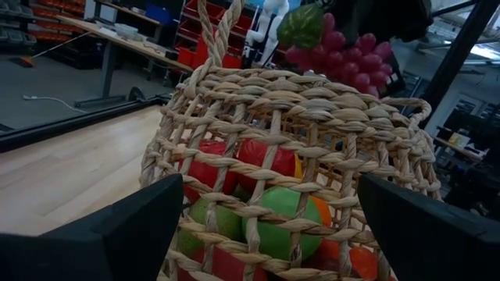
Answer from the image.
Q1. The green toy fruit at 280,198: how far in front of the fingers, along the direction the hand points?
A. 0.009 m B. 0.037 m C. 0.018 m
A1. B

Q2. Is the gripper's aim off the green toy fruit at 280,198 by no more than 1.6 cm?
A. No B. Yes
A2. A

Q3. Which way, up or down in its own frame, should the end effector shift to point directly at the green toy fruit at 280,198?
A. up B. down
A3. B

